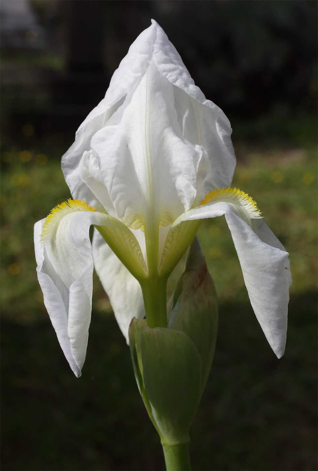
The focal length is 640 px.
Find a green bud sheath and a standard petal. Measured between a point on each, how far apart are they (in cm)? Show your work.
Green bud sheath: at (196, 307), depth ~ 22.4 cm
Standard petal: at (107, 111), depth ~ 22.6 cm
Difference across the image ~ 7.6 cm
Depth difference = 22.6 - 22.4 = 0.2 cm
Distance = sqrt(difference across the image**2 + depth difference**2) = sqrt(7.6**2 + 0.2**2) = 7.6 cm
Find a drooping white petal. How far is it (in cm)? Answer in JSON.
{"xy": [77, 269], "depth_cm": 20.8}
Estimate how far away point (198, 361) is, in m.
0.220
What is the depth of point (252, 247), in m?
0.197
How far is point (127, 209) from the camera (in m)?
0.223
